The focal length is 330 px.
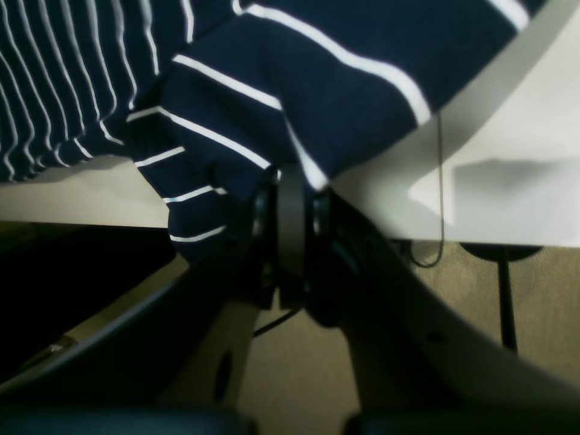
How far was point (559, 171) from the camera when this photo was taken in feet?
0.410

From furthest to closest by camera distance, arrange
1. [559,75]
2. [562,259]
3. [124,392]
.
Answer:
[562,259] → [559,75] → [124,392]

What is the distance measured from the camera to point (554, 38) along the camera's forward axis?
4.40 inches

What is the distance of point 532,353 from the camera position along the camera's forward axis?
917 millimetres

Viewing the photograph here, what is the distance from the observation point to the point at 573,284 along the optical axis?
800 mm

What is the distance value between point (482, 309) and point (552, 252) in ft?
0.793

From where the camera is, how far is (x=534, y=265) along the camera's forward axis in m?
0.823

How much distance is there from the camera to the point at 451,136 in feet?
0.454

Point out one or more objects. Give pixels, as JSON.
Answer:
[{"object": "fabric", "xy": [286, 103]}]

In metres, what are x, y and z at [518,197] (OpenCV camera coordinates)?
(0.095, -0.008, 0.135)

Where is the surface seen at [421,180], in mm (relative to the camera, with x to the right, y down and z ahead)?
(61, -17, 151)

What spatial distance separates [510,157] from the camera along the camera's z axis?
0.131 meters

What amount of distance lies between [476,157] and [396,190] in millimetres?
37

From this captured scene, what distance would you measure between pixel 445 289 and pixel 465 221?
91.6cm

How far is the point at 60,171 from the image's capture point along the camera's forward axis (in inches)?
11.50

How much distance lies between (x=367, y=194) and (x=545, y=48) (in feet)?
0.289

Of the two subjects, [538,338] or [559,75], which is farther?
[538,338]

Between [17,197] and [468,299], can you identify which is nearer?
[17,197]
